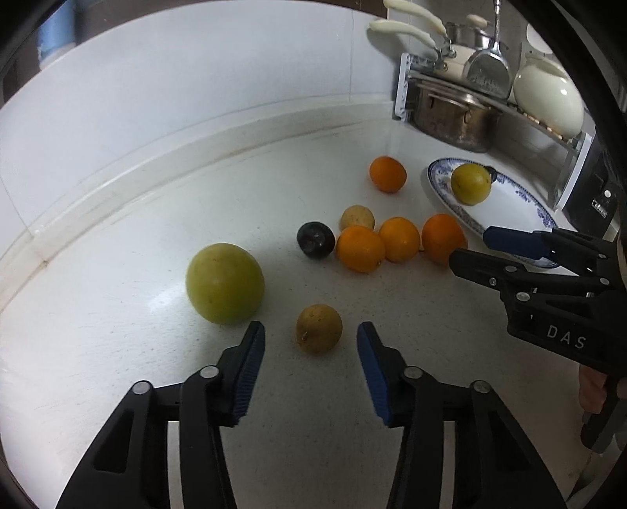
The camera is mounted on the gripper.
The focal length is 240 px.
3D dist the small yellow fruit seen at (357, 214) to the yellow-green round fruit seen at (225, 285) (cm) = 11
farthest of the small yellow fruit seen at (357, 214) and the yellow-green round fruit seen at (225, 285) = small yellow fruit
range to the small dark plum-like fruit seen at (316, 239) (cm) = 17
